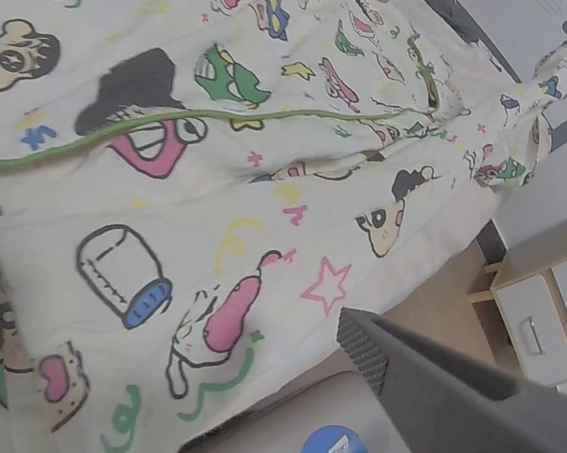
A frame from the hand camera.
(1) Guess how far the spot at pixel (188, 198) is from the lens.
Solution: 0.126 m
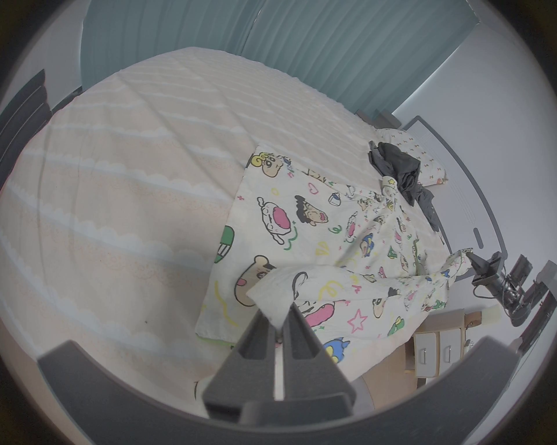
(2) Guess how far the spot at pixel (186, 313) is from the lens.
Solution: 0.098 m
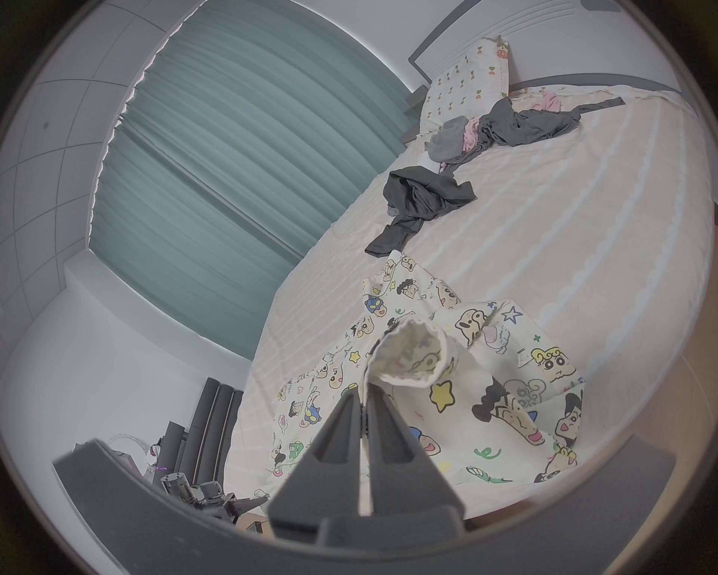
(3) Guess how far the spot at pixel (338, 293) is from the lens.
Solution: 0.612 m
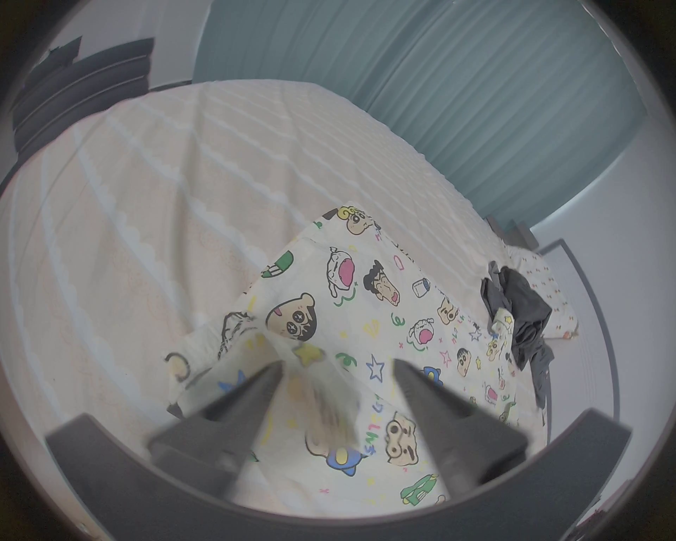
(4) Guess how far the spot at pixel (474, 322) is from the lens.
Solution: 0.296 m
